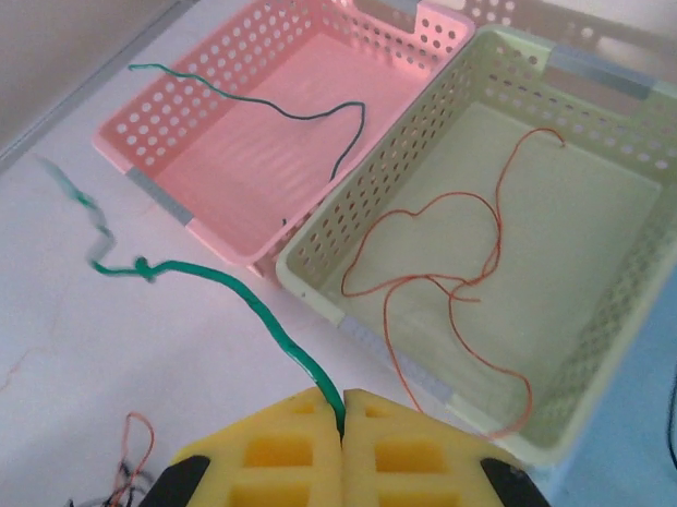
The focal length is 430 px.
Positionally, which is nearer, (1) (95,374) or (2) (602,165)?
(1) (95,374)

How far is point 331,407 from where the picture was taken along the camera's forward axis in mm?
81

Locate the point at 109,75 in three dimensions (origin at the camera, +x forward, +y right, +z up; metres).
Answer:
(0.537, -0.289, 0.224)

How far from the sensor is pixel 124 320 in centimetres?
38.1

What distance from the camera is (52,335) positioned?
1.254 ft

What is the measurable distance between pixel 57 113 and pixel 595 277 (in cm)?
60.1

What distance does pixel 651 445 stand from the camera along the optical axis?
0.293m

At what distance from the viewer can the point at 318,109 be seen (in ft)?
1.491

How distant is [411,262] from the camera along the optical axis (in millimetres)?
371

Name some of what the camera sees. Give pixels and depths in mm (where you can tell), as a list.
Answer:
- dark cable (362, 122)
- green cable (198, 269)
- orange-red cable (498, 218)
- pink basket (177, 95): 412 mm
- pale green basket (373, 158): 331 mm

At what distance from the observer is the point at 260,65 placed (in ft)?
1.532

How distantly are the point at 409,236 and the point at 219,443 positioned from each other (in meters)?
0.327

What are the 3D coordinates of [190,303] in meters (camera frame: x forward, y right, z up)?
(0.381, -0.132, -0.045)

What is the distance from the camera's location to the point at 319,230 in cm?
31.9

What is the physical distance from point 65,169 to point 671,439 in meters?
0.596

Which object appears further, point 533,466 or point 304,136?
point 304,136

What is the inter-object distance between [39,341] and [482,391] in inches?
15.06

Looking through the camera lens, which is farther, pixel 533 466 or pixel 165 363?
pixel 165 363
